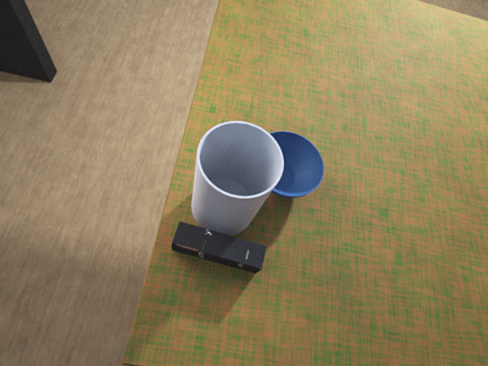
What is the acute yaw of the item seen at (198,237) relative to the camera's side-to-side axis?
Approx. 13°.
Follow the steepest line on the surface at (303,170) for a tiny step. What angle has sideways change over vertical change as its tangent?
Approx. 45°.
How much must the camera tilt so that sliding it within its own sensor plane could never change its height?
Approx. 27°.
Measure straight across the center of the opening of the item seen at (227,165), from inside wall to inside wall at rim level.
Approx. 9.3 centimeters.
